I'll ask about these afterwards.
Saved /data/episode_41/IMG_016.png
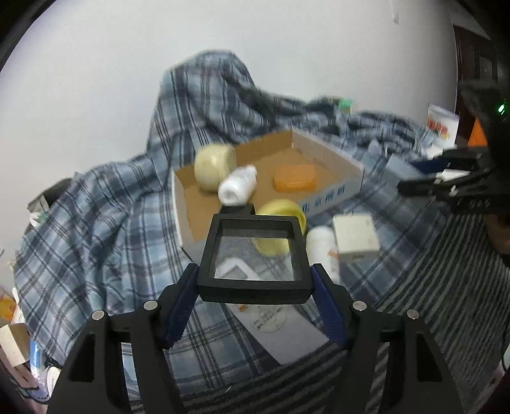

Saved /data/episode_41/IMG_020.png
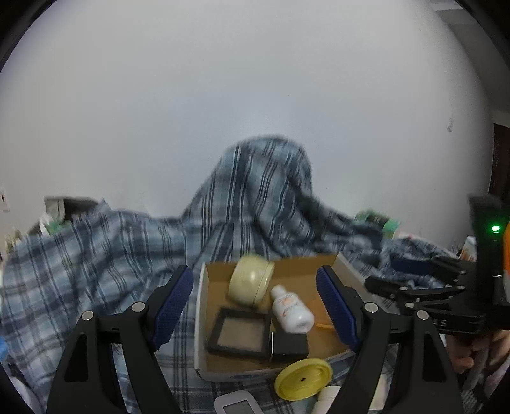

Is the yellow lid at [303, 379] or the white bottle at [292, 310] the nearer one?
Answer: yellow lid
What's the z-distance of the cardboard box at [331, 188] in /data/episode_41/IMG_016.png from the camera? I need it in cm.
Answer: 21.5
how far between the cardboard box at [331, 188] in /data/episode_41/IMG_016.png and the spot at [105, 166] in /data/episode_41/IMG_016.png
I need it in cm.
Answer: 40.4
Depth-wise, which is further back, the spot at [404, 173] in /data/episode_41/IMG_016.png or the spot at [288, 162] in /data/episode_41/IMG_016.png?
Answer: spot at [288, 162] in /data/episode_41/IMG_016.png
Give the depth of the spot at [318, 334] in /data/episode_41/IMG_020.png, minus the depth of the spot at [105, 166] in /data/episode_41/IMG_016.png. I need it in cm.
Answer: -8.4
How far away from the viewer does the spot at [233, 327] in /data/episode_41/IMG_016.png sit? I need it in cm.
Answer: 15.7
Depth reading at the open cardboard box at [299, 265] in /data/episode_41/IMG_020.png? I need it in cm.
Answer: 32.6
